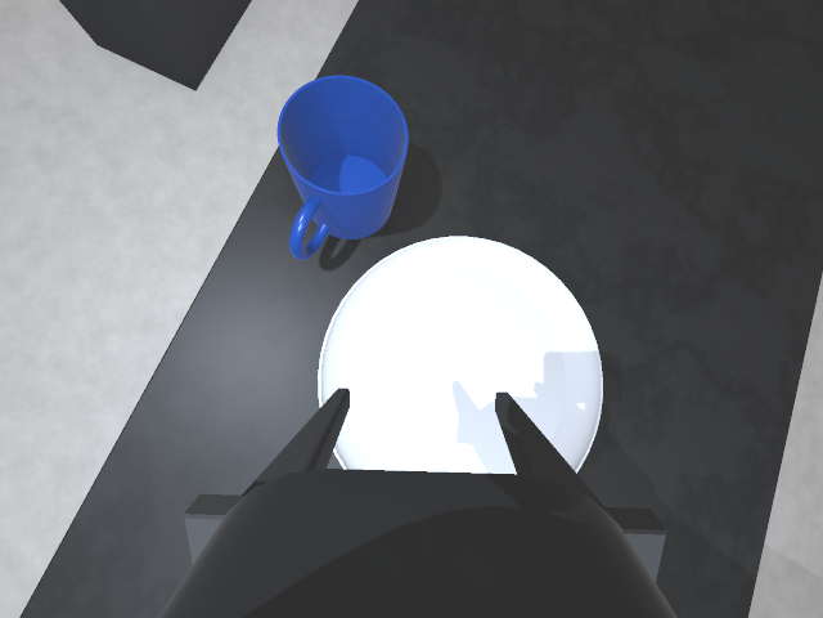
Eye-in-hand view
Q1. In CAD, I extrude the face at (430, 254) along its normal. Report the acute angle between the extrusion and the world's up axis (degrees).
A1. 31°

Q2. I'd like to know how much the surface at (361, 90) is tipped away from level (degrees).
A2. 89°

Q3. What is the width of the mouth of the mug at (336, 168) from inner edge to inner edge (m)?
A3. 0.08 m

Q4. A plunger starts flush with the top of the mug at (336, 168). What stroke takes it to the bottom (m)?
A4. 0.09 m

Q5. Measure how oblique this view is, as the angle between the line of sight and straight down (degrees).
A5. 11°

